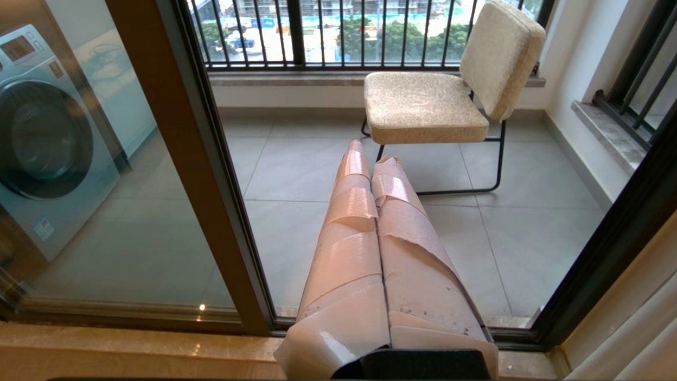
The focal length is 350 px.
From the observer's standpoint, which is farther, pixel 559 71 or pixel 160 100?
pixel 559 71

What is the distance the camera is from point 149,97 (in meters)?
0.630

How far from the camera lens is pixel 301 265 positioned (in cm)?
151.8

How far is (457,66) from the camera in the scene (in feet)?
7.275

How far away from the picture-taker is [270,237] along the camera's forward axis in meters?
1.651

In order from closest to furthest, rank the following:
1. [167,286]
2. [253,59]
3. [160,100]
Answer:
[160,100] < [167,286] < [253,59]

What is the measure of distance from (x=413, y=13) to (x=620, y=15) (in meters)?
1.011

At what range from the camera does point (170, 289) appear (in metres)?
1.085

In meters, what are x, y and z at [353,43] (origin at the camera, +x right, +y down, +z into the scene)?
(0.094, -0.934, 2.243)

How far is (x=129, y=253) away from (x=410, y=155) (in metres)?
1.526

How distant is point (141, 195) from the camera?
809 millimetres

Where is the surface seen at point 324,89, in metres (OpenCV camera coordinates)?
(-0.091, -0.661, 2.327)

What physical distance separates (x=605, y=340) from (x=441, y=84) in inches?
55.71

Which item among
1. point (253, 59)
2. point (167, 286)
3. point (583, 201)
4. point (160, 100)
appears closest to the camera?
point (160, 100)

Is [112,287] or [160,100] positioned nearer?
[160,100]

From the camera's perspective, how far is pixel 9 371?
1161mm

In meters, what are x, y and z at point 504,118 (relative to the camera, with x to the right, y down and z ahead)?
(0.703, -0.307, 1.489)

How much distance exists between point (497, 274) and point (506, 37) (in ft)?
3.212

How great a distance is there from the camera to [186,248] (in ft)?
3.067

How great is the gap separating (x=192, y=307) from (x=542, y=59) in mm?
2191

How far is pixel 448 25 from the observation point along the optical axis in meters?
2.098

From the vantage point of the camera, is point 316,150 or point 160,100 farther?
point 316,150

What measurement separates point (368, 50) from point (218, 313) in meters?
1.809
